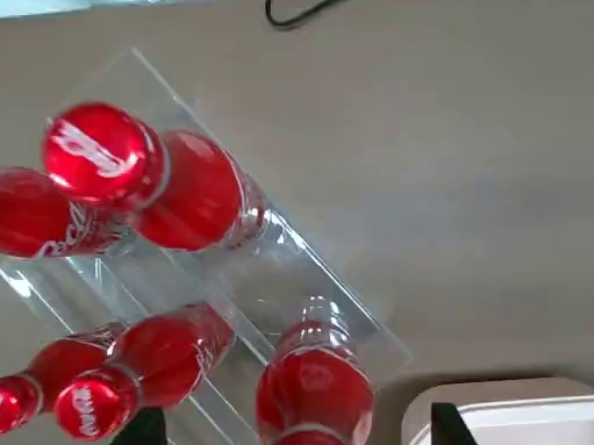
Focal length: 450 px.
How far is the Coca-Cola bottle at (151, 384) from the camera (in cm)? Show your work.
True size ≈ 4.1 cm
Edges: (116, 345), (171, 406)
Size in pixels = √((171 - 116)² + (406 - 345)²) = 82 px
Distance from the camera = focal length × true size / size in pixels = 450 × 4.1 / 82 = 22.5 cm
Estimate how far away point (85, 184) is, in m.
0.117
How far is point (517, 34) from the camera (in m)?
0.439
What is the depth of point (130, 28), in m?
0.445
